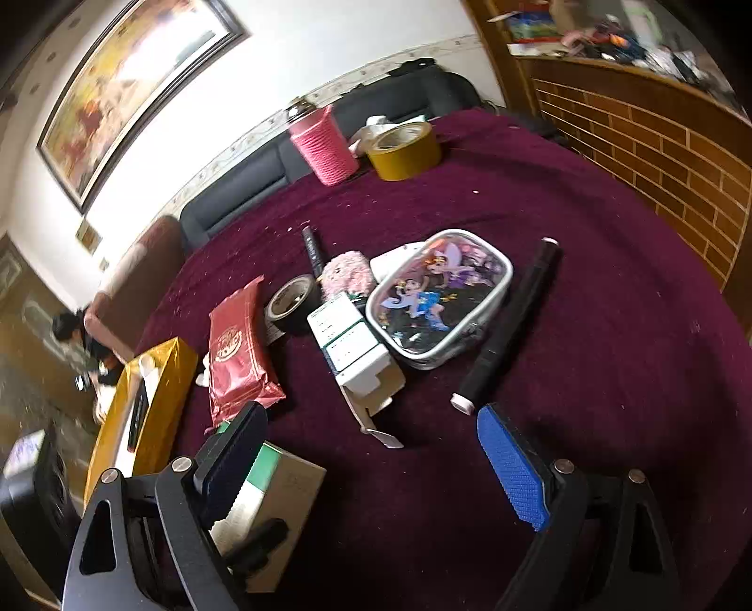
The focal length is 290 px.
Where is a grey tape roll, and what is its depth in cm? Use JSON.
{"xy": [291, 312], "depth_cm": 24.2}
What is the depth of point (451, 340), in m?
0.161
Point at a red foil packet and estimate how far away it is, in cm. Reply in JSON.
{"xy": [241, 374], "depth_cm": 23.0}
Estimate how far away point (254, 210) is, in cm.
65.6
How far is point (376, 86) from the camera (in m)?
1.101
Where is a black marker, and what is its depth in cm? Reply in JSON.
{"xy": [534, 285], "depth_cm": 16.8}
